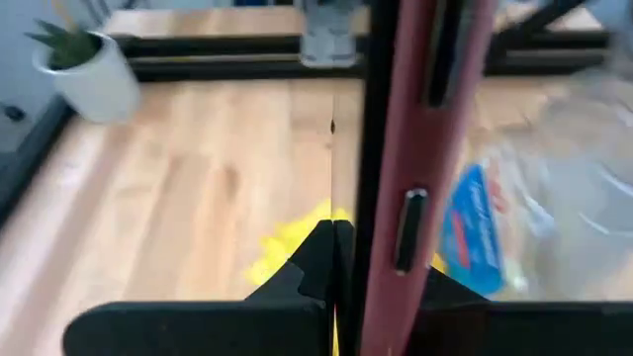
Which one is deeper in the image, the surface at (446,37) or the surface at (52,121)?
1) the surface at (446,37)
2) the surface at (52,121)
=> 2
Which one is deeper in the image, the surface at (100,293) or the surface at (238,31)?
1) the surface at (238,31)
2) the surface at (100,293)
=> 1
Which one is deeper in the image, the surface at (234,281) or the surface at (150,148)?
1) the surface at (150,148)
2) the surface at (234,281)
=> 1
